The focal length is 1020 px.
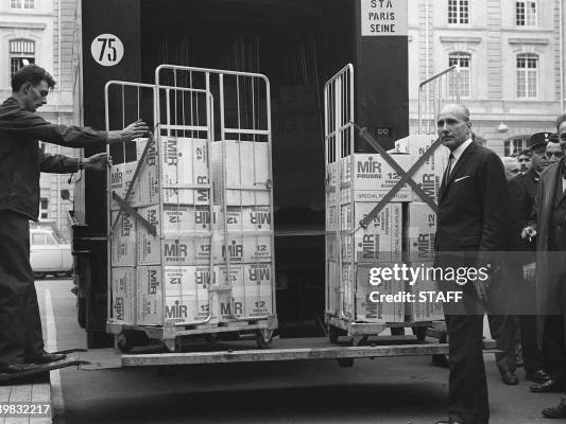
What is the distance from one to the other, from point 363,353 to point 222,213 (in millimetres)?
1387

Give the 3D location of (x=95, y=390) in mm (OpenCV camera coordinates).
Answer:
(-1623, 1545, 8846)

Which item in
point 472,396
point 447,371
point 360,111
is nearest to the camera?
point 472,396

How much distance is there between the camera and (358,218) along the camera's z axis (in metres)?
7.20

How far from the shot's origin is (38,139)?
6881mm

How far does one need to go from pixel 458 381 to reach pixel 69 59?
4312 centimetres

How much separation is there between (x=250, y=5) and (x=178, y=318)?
3.99m

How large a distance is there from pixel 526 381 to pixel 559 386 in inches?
35.4

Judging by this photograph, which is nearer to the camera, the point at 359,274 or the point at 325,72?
the point at 359,274

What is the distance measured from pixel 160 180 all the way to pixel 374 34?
2.23m

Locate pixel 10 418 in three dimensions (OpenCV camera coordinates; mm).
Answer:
(-1613, 1221, 6060)

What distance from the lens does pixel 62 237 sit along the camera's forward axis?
32.9 meters

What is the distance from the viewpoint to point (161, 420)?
23.9ft

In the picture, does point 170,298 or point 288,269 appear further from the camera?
point 288,269

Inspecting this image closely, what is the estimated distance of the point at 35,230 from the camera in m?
31.7

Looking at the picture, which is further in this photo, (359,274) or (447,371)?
(447,371)

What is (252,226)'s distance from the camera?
737cm

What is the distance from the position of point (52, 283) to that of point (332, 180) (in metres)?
21.7

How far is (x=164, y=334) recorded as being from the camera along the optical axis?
268 inches

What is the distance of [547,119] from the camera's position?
53826mm

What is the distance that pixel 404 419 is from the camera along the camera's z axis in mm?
7156

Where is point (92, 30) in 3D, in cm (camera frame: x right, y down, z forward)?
(-143, -138, 773)

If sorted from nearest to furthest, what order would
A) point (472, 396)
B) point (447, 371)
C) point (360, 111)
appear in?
point (472, 396) → point (360, 111) → point (447, 371)
